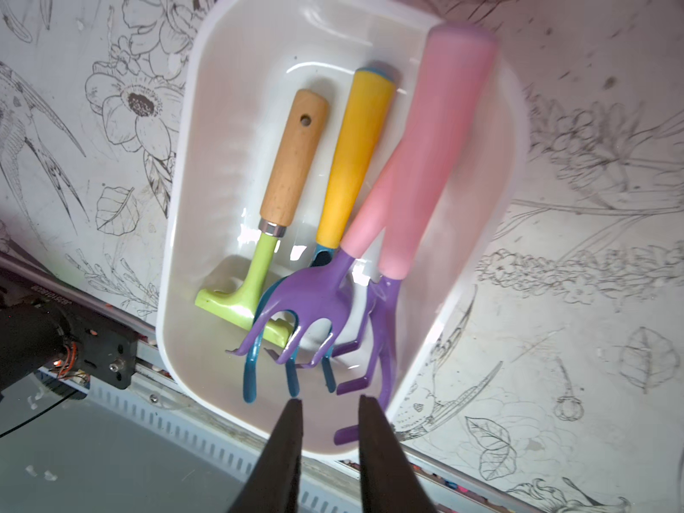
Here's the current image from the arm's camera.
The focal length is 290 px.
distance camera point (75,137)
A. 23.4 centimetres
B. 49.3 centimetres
A
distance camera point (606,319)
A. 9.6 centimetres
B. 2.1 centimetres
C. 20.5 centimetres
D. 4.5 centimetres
C
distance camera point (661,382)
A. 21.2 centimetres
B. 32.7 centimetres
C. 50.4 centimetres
A
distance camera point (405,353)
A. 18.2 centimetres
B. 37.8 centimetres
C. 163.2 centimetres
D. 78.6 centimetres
A
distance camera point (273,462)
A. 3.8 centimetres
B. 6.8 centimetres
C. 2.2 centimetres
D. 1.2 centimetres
B
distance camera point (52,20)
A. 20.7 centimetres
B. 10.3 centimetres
A
